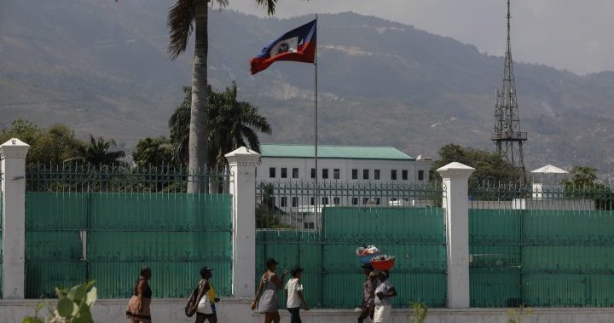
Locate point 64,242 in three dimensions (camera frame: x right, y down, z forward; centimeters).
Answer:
(-384, 128, 1856)

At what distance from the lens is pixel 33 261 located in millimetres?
18422

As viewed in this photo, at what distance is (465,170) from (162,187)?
503 cm

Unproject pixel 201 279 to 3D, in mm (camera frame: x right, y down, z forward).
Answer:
(-1655, 1862, 18438)

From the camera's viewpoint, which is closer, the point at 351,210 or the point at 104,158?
the point at 351,210

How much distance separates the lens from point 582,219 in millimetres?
20266

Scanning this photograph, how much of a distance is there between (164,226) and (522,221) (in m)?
6.09

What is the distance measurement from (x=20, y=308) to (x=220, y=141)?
4466 cm

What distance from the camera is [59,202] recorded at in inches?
730

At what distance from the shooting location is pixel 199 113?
2334 centimetres

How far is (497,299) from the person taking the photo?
789 inches

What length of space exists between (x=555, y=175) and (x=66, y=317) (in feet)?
61.8

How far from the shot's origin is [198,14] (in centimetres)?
2312

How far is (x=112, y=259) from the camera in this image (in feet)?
61.3

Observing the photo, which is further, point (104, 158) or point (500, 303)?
point (104, 158)

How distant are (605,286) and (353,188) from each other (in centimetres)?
492

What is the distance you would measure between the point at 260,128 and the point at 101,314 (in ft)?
150

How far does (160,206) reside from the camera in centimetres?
1883

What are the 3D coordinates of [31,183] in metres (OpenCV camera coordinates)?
(-4.36, 0.35, 18.61)

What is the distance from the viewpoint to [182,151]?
60250 mm

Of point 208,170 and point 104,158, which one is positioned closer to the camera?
point 208,170
